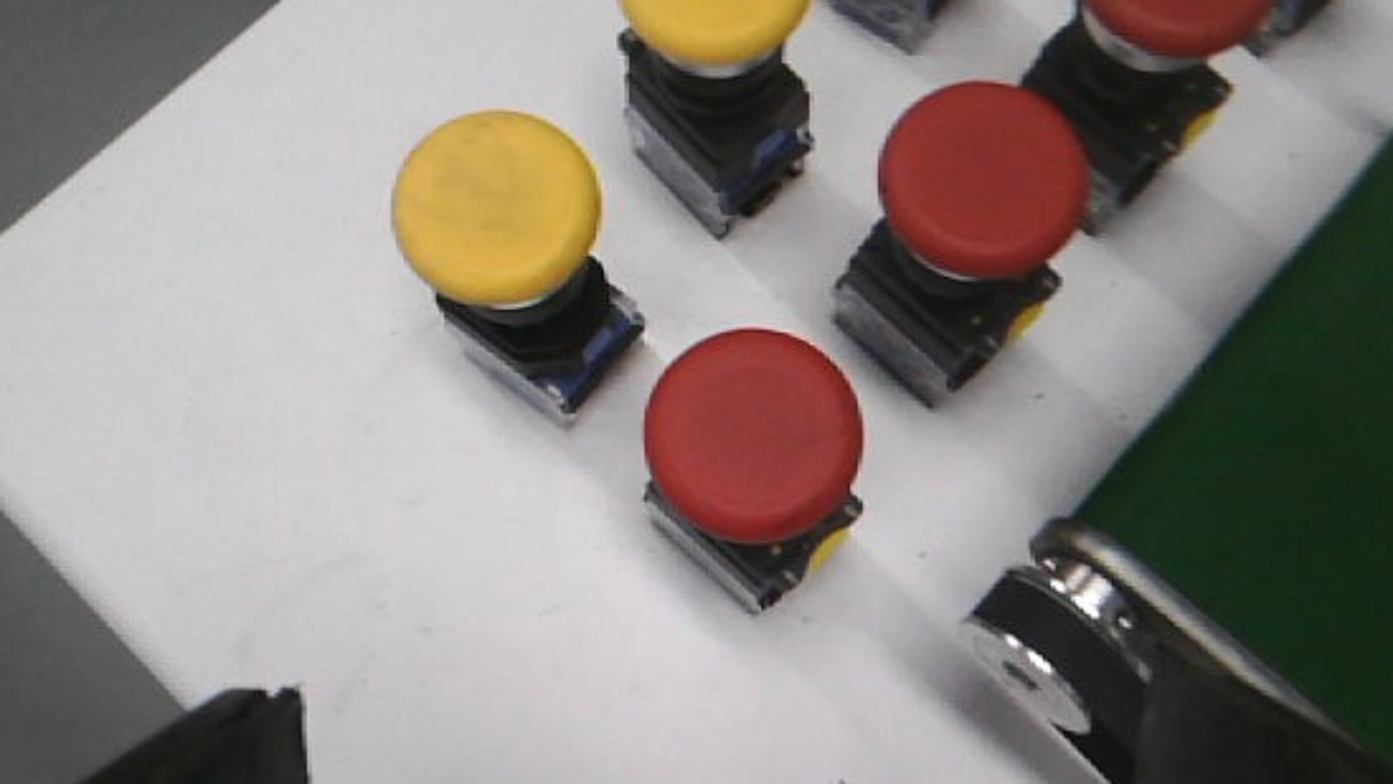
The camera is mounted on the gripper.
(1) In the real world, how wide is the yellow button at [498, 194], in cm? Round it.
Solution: Probably around 4 centimetres.
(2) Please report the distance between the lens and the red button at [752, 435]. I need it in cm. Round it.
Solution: Roughly 21 centimetres.
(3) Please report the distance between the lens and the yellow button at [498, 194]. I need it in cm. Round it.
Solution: Somewhere near 23 centimetres.
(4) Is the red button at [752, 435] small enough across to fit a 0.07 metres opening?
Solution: yes
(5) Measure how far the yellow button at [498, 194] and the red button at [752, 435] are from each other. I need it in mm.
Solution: It comes to 65 millimetres.
